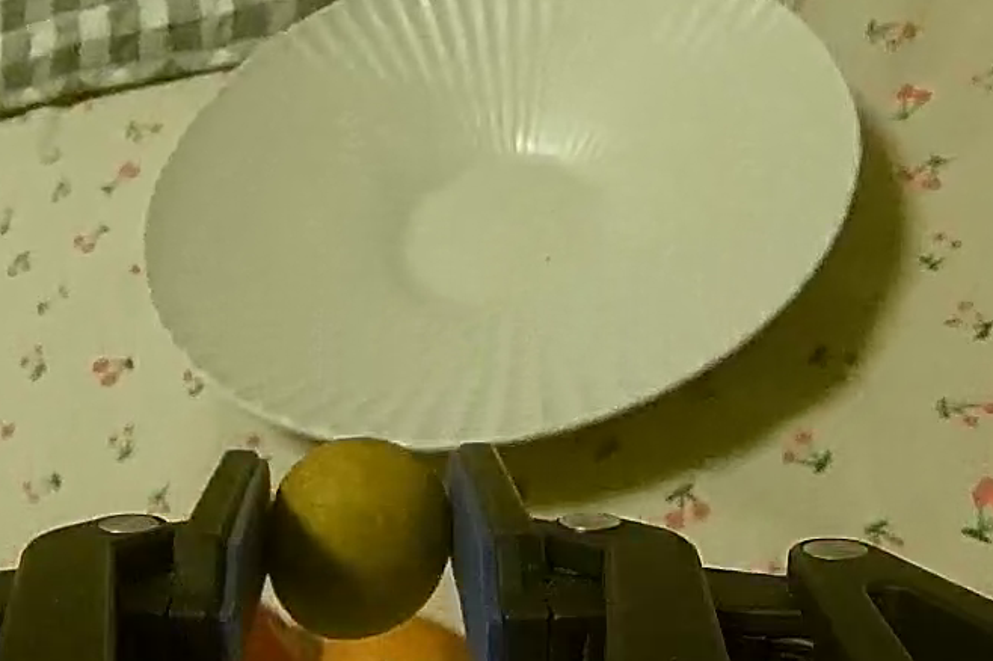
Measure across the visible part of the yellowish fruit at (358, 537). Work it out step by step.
Real size ≈ 2.4 cm
Edges: (358, 439), (358, 639)
Apparent size = 639 − 439 = 200 px
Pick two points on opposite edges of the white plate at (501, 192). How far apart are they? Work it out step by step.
Real size ≈ 20.6 cm
Edges: (152, 291), (853, 104)
Apparent size = √((853 − 152)² + (291 − 104)²) = 726 px
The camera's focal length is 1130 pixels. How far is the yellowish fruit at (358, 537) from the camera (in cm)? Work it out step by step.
Distance from the camera = focal length × real size ÷ apparent size = 1130 × 2.4 ÷ 200 = 13.6 cm
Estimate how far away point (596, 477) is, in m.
0.273
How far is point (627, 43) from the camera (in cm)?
36.6
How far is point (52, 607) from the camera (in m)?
0.082
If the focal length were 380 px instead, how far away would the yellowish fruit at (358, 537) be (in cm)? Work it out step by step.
Distance from the camera = focal length × real size ÷ apparent size = 380 × 2.4 ÷ 200 = 4.6 cm
